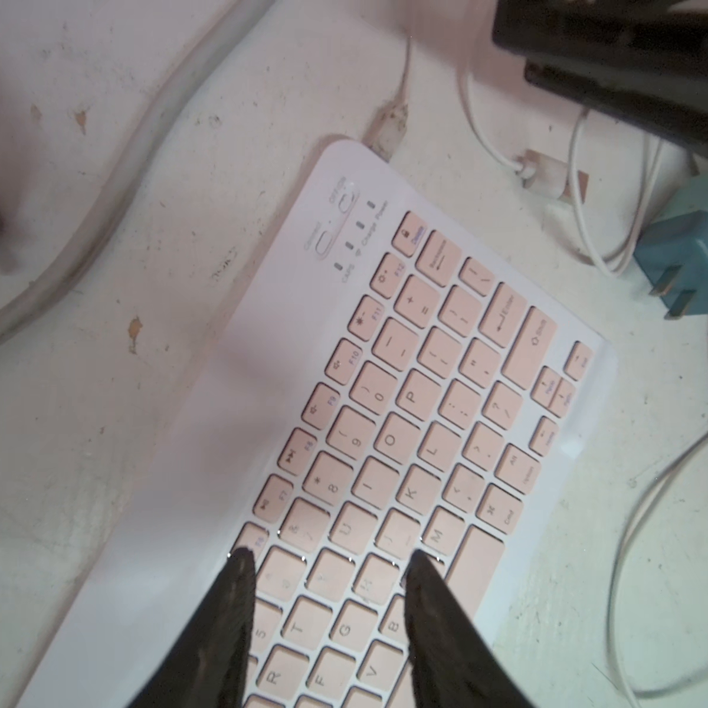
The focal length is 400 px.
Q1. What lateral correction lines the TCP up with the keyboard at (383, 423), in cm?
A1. Right 2.2 cm.

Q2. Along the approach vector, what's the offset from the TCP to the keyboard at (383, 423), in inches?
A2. 2.2 in.

